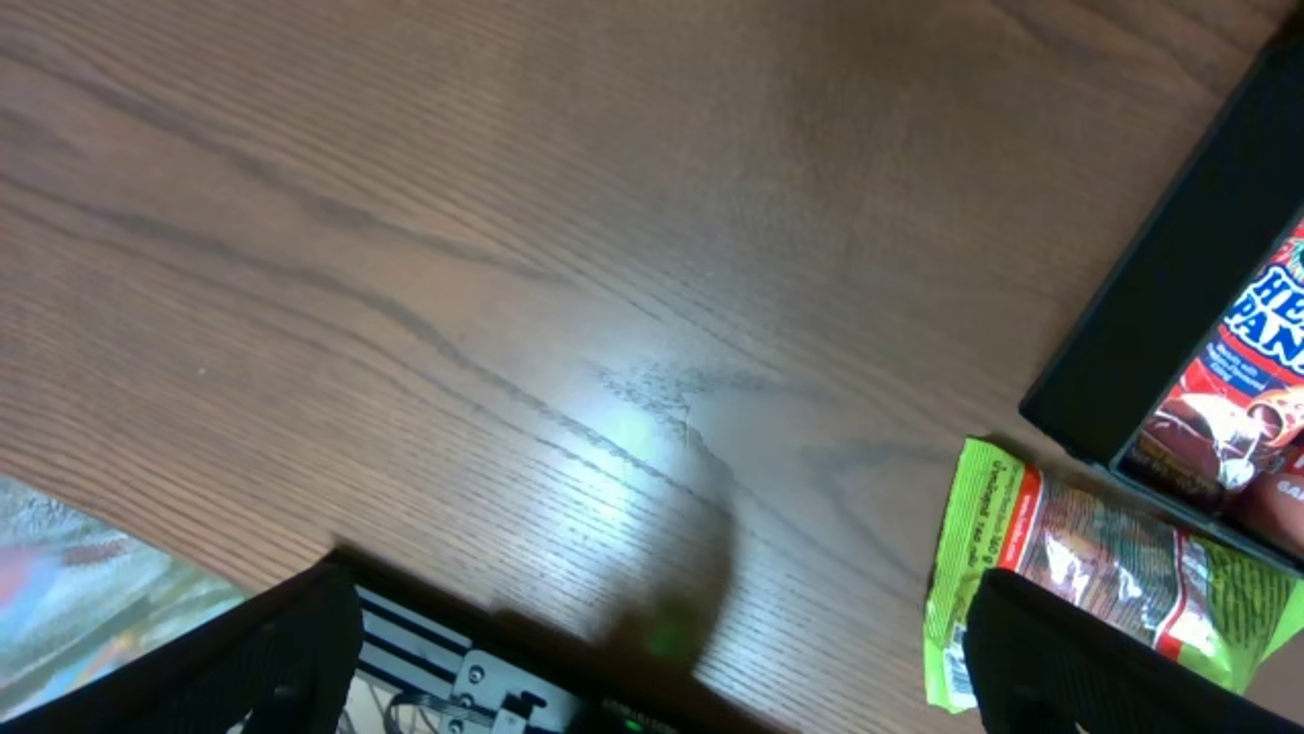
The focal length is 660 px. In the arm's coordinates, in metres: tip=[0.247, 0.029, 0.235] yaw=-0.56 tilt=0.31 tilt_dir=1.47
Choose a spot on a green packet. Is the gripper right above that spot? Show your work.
Green packet: at (1170, 588)
Spot straight below the gripper: (722, 347)
Offset right in the picture ~ 0.204 m
Offset up in the picture ~ -0.096 m
Picture right, in the arm's axes = (cos(yaw), sin(yaw)) = (cos(-0.56), sin(-0.56)) = (0.847, -0.531)
Picture up, in the arm's axes = (-sin(yaw), cos(yaw)) = (0.531, 0.847)
Move = offset right * picture right + offset up * picture up = 0.204 * (0.847, -0.531) + (-0.096) * (0.531, 0.847) = (0.122, -0.190) m
Target = tip + move = (0.247, 0.029) + (0.122, -0.190) = (0.369, -0.161) m
Distance to move = sqrt(0.122**2 + (-0.190)**2) = 0.226 m
Lined up (within 0.02 m)? 0.226 >= 0.02, so no
